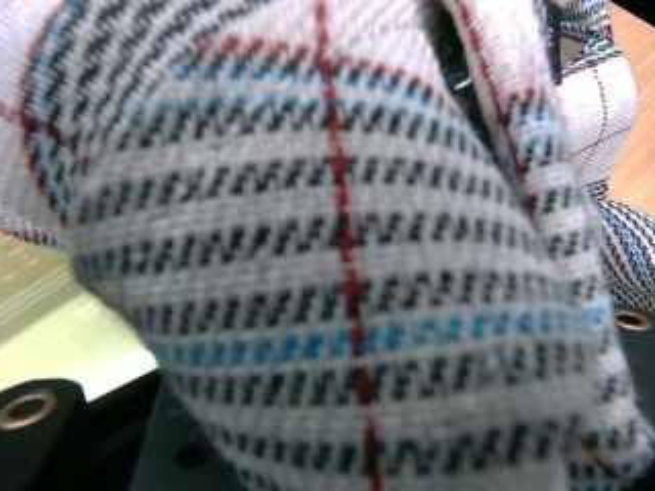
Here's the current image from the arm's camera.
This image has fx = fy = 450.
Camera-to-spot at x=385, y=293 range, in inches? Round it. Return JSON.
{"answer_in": 2}
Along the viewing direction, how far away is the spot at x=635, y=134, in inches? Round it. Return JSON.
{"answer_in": 14}
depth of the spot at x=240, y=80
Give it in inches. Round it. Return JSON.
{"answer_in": 2}
